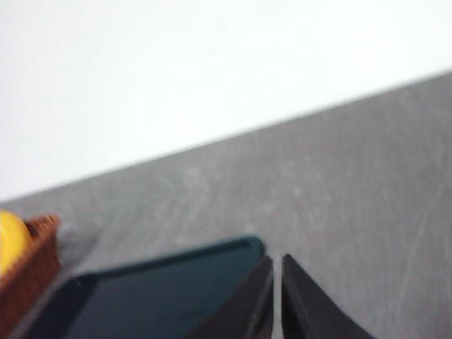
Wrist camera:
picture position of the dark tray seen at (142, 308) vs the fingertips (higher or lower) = lower
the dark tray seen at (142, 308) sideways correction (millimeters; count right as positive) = -138
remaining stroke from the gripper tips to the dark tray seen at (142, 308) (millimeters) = 215
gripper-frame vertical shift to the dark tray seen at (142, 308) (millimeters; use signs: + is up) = -198
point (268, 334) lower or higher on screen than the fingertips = lower
